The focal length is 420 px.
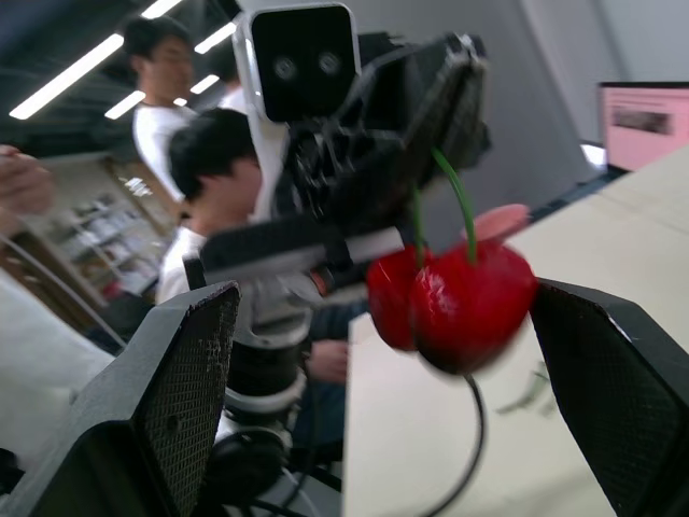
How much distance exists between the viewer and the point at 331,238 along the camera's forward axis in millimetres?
140

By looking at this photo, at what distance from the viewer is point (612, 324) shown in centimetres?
7.1

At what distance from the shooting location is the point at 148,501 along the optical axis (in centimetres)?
6.2

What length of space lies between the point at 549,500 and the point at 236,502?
0.22m

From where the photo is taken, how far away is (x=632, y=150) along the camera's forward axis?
869 millimetres

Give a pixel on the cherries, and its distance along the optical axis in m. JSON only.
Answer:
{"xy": [458, 290], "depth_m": 0.087}

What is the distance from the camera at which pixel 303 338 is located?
0.944 ft

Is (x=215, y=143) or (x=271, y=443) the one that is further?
(x=215, y=143)

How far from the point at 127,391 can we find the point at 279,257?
0.08 metres

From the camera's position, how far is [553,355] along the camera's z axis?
8.7cm

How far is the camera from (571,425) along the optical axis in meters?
0.08

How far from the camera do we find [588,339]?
7.7 centimetres

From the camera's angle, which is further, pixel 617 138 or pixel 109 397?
pixel 617 138

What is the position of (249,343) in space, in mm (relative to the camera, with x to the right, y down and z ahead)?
(-61, 54, 269)

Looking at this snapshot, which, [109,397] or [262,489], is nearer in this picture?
[109,397]

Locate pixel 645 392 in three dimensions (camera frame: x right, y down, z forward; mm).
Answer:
(45, 20, 63)

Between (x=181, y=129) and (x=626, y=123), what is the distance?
0.92 m
